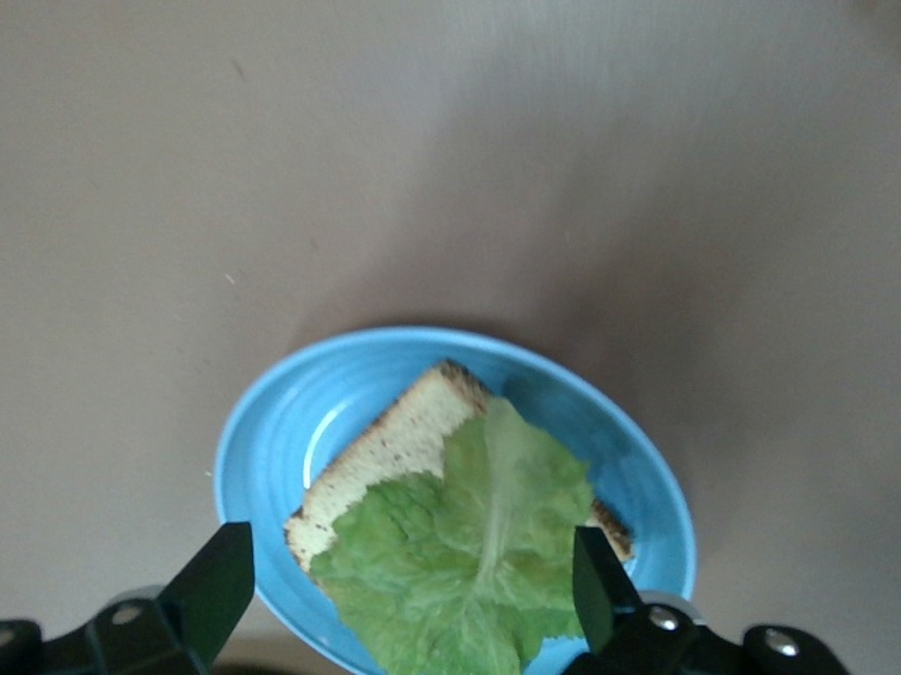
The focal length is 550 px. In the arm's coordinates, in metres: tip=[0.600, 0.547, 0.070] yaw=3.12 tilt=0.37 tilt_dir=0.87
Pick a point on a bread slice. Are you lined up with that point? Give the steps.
Bread slice: pixel (401, 443)
Where the gripper would land: (454, 449)
Offset right in the image ~ -0.022 m
Offset up in the image ~ -0.003 m
Image right, in the arm's axes = (cos(yaw), sin(yaw)) = (cos(3.12), sin(3.12)) = (-1.000, 0.022)
Image up, in the arm's axes = (-sin(yaw), cos(yaw)) = (-0.022, -1.000)
Move = offset right * image right + offset up * image up = -0.022 * (-1.000, 0.022) + (-0.003) * (-0.022, -1.000) = (0.022, 0.003) m
Target = tip + move = (0.600, 0.547) + (0.022, 0.003) = (0.622, 0.550) m
Distance to move = sqrt(0.022**2 + 0.003**2) = 0.022 m
Lined up (within 0.02 m)? 0.022 >= 0.02, so no
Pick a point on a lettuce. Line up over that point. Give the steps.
Lettuce: pixel (445, 573)
Where the gripper would land: (454, 449)
Offset right in the image ~ -0.003 m
Offset up in the image ~ -0.057 m
Image right, in the arm's axes = (cos(yaw), sin(yaw)) = (cos(3.12), sin(3.12)) = (-1.000, 0.022)
Image up, in the arm's axes = (-sin(yaw), cos(yaw)) = (-0.022, -1.000)
Move = offset right * image right + offset up * image up = -0.003 * (-1.000, 0.022) + (-0.057) * (-0.022, -1.000) = (0.004, 0.057) m
Target = tip + move = (0.600, 0.547) + (0.004, 0.057) = (0.604, 0.604) m
Distance to move = sqrt(0.004**2 + 0.057**2) = 0.057 m
Already lined up (within 0.02 m)? 0.057 >= 0.02, so no
